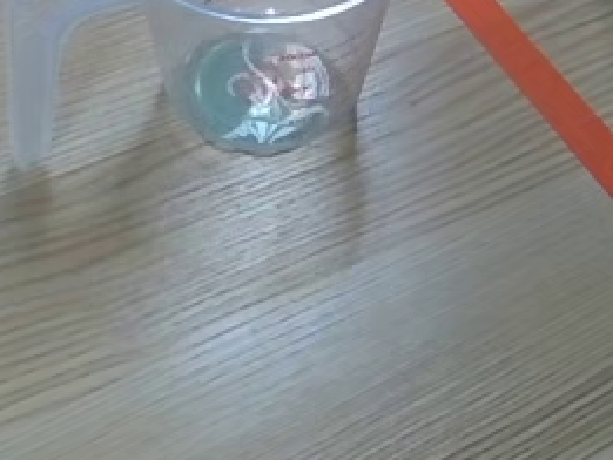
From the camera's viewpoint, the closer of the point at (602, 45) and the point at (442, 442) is the point at (442, 442).
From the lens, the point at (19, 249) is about 12 in away.
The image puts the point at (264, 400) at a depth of 11 in.
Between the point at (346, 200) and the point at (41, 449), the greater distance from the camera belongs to the point at (346, 200).
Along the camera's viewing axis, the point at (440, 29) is 15 in out.
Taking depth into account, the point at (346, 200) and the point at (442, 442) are 4 in apart.
